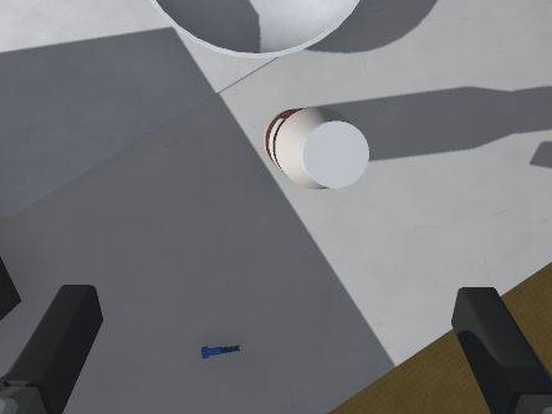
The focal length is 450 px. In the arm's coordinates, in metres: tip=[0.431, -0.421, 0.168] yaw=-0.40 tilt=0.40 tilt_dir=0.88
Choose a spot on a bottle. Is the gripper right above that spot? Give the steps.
Bottle: pixel (318, 148)
Where the gripper would land: (244, 195)
Error right in the image: about 0.028 m
Error up in the image: about 0.042 m
Image right, in the arm's axes = (cos(yaw), sin(yaw)) = (cos(-0.40), sin(-0.40)) = (0.921, -0.389)
Image up, in the arm's axes = (-sin(yaw), cos(yaw)) = (0.389, 0.921)
Move = error right * image right + error up * image up = 0.028 * (0.921, -0.389) + 0.042 * (0.389, 0.921) = (0.042, 0.028) m
Target = tip + move = (0.431, -0.421) + (0.042, 0.028) = (0.473, -0.393) m
Distance to move = sqrt(0.042^2 + 0.028^2) = 0.050 m
Lined up (within 0.02 m)? 0.050 >= 0.02, so no
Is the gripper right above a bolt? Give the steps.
Bolt: pixel (218, 351)
Where the gripper would land: (244, 195)
Error right in the image: about -0.021 m
Error up in the image: about -0.110 m
Image right, in the arm's axes = (cos(yaw), sin(yaw)) = (cos(-0.40), sin(-0.40)) = (0.921, -0.389)
Image up, in the arm's axes = (-sin(yaw), cos(yaw)) = (0.389, 0.921)
Move = error right * image right + error up * image up = -0.021 * (0.921, -0.389) + (-0.110) * (0.389, 0.921) = (-0.062, -0.093) m
Target = tip + move = (0.431, -0.421) + (-0.062, -0.093) = (0.369, -0.514) m
Distance to move = sqrt((-0.062)^2 + (-0.093)^2) = 0.112 m
Lined up (within 0.02 m)? 0.112 >= 0.02, so no
